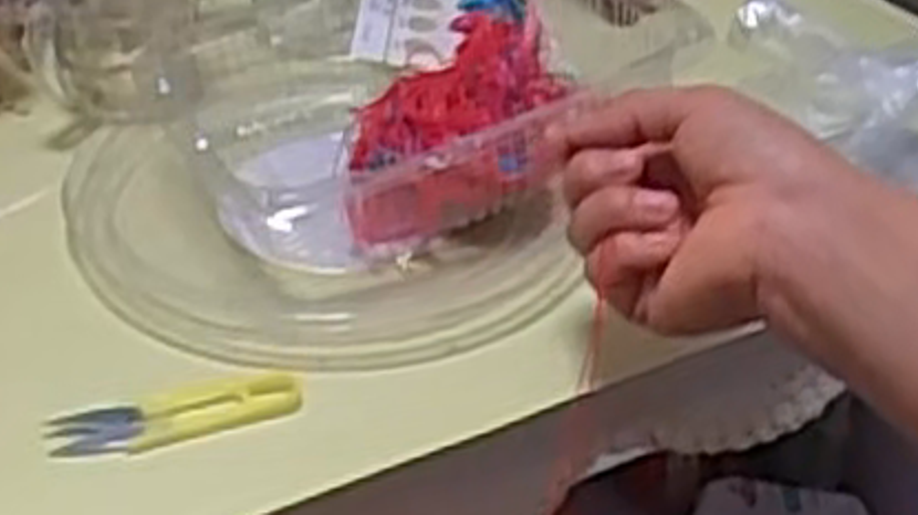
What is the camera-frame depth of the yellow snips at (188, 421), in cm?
60.9
